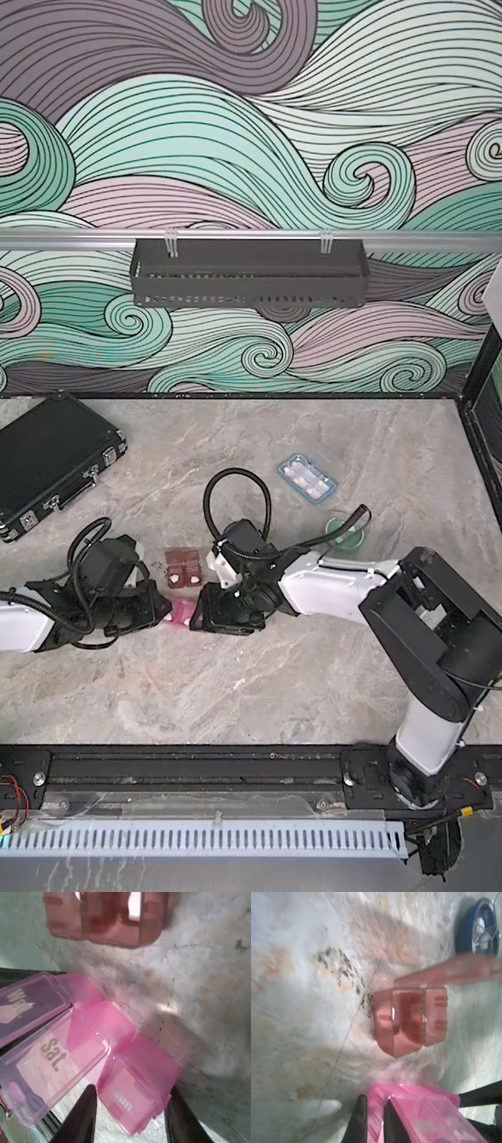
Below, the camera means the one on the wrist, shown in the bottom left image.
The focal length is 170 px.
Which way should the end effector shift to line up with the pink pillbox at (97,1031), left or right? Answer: For the pink pillbox at (97,1031), it's left.
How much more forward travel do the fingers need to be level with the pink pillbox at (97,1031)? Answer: That'd be 0.4 in.
